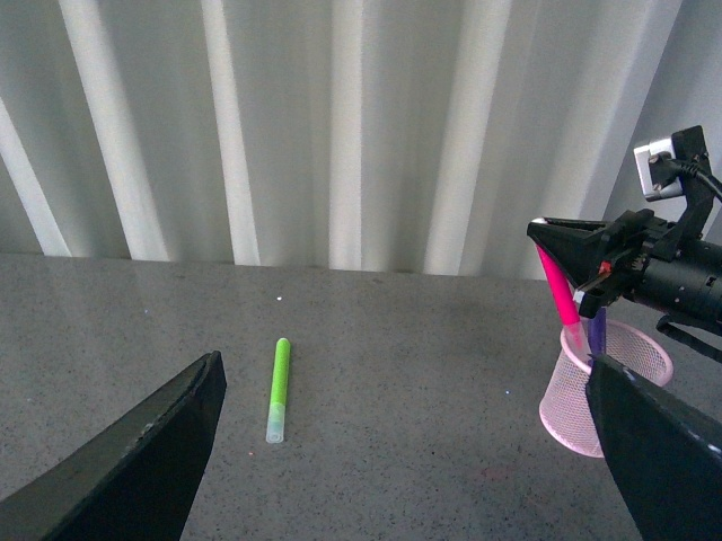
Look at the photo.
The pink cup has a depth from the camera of 40.1 cm.
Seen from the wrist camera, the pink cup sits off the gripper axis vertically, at 23.1 cm down.
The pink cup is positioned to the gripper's right.
